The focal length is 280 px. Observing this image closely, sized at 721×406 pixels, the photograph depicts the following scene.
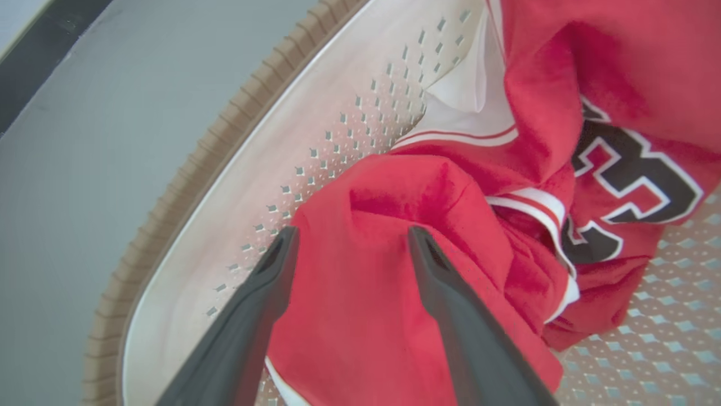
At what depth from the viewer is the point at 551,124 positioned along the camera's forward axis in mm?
117

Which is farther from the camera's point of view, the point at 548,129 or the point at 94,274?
the point at 94,274

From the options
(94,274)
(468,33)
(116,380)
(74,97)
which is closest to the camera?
(116,380)

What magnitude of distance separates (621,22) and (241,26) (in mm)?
351

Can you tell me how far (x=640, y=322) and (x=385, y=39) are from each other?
0.220 metres

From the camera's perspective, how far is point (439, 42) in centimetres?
15.7

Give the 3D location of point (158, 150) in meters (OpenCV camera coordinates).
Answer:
(-0.226, -0.072, 0.296)

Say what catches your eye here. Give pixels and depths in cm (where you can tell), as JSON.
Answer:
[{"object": "red clothing", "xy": [366, 293]}, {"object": "perforated basket wall", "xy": [315, 146], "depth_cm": 14.5}]

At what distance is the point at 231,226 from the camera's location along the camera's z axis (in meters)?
0.126

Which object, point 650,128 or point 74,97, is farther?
point 74,97

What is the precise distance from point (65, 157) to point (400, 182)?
432 mm

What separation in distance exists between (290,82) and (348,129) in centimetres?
5.6

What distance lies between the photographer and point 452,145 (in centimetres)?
16.3

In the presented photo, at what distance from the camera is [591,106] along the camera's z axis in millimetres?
125

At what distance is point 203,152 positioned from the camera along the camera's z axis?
99 mm

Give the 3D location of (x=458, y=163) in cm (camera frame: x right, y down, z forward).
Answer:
(5.7, -3.0, 15.9)

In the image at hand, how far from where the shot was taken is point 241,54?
298mm

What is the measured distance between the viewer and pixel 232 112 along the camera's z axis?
0.099m
